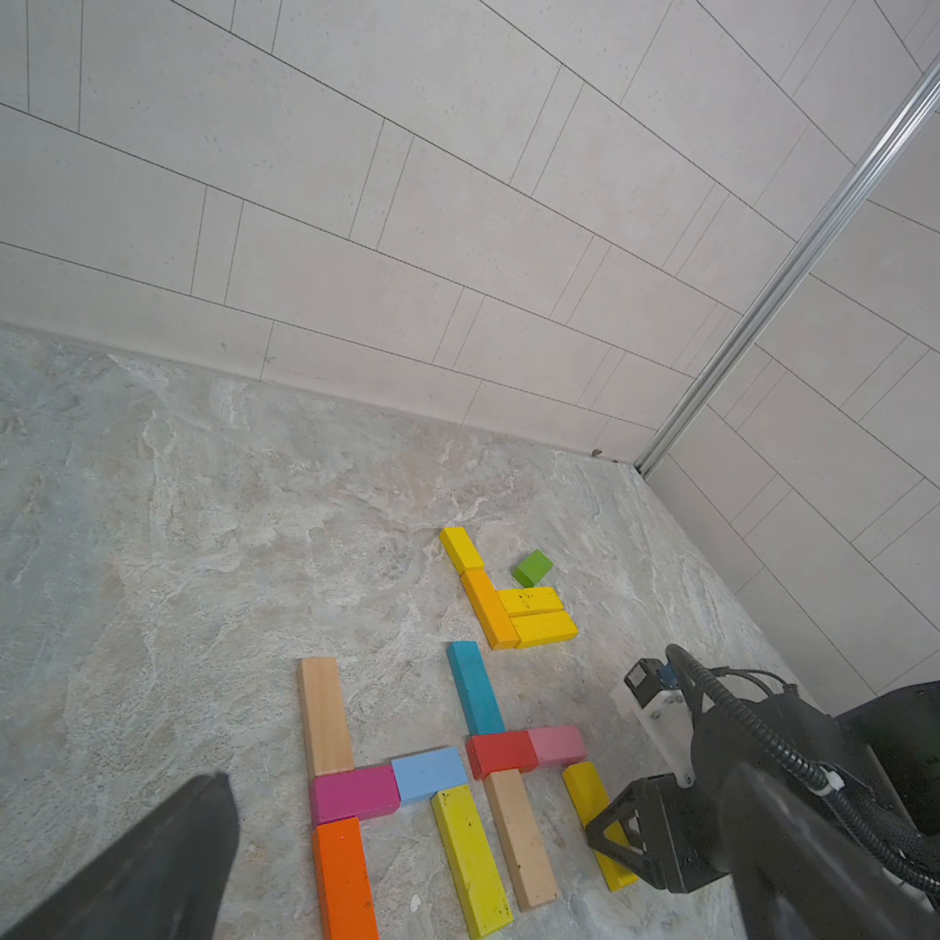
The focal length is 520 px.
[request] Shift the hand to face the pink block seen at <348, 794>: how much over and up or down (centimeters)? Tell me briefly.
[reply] 9.1 centimetres to the left and 24.6 centimetres down, roughly.
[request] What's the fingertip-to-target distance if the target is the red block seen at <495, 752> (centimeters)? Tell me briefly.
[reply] About 38.0 centimetres straight-line.
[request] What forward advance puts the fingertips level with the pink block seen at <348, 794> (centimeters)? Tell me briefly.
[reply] Approx. 17.1 centimetres.
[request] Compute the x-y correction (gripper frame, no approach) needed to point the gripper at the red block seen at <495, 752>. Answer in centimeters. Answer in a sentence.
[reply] To center the red block seen at <495, 752> on the tool axis, the gripper moves 1.2 centimetres to the right and 29.4 centimetres down.
